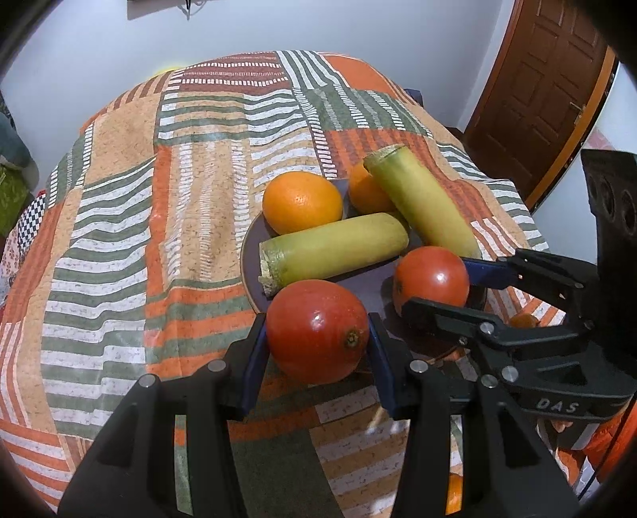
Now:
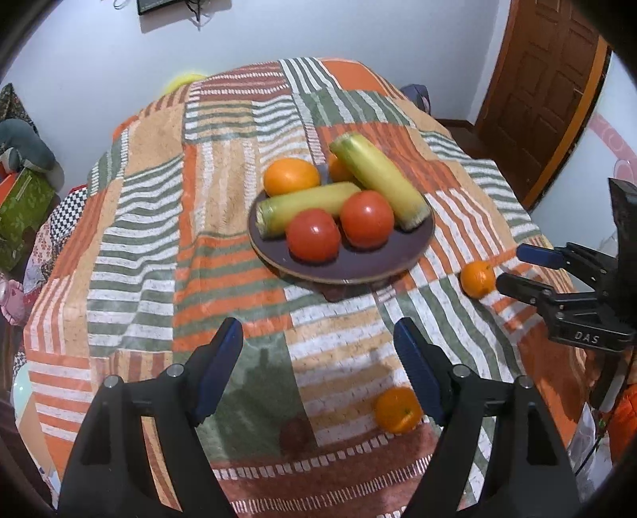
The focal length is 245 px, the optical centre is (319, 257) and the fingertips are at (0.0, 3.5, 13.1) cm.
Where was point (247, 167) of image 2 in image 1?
[237, 180]
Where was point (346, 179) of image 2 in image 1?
[380, 207]
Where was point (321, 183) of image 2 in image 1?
[344, 212]
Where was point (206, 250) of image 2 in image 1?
[184, 309]
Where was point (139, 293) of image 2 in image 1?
[101, 359]
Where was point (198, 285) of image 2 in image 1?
[177, 365]
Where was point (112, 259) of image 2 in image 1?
[65, 305]
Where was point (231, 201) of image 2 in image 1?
[217, 229]
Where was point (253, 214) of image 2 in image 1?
[249, 253]
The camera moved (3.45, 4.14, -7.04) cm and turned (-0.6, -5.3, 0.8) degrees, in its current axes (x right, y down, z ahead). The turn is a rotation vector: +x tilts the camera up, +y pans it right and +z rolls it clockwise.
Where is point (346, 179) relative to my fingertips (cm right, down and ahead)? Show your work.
Same point in image 1: (380, 207)
Lens distortion: small
Without the rotation = (380, 207) rotated by (0.6, 5.3, -0.8) degrees = (404, 202)
Shift in x = 404 − 346 = 58 px
Pixels from centre = 404 − 319 = 85 px
Depth = (focal length × move right − pixels from centre × move ahead) ÷ shift = (245 × 3.45 − 85 × (-7.04)) ÷ 58 = (845.25 − (-598.4)) ÷ 58 = 1443.65 ÷ 58 = 24.9 cm
Right of the camera ≈ 2.9 cm
Down from the camera ≈ -8.2 cm
From the fingertips = (right, down, depth) − fingertips = (2.9, -8.2, 24.9) − (0.0, 3.5, 13.1) = (2.9, -11.7, 11.8) cm
Between the fingers? no
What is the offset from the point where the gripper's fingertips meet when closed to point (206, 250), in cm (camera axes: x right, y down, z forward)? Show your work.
Same point in image 1: (184, 309)
Lens distortion: too large to triangulate
Estimated depth ≈ 22.2 cm
Right of the camera ≈ -11.1 cm
Down from the camera ≈ -0.7 cm
From the fingertips = (right, down, depth) − fingertips = (-11.1, -0.7, 22.2) − (0.0, 3.5, 13.1) = (-11.1, -4.2, 9.1) cm
Between the fingers? no
